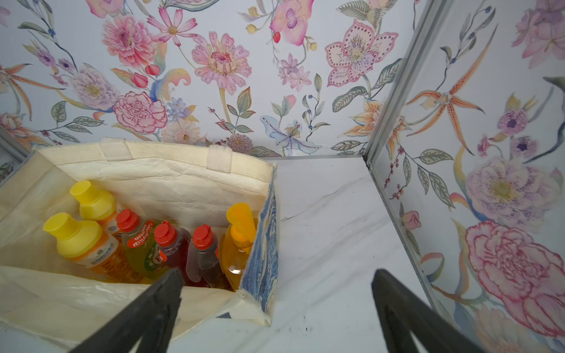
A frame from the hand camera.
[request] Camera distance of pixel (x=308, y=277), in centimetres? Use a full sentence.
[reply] The z-distance from the camera to pixel (x=308, y=277) is 45 centimetres.
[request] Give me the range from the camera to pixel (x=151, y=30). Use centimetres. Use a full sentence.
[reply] Pixel (x=151, y=30) appears at a camera distance of 46 centimetres.
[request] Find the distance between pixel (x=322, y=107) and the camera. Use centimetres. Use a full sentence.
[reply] Seen from the camera, pixel (x=322, y=107) lies at a depth of 61 centimetres.
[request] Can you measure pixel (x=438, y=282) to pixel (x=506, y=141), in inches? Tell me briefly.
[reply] Straight-line distance, pixel (x=438, y=282) to pixel (x=506, y=141): 13 inches.
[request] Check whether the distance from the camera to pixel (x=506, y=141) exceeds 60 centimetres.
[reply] No
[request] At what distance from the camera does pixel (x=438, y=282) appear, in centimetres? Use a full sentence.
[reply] Measured from the camera, pixel (x=438, y=282) is 46 centimetres away.
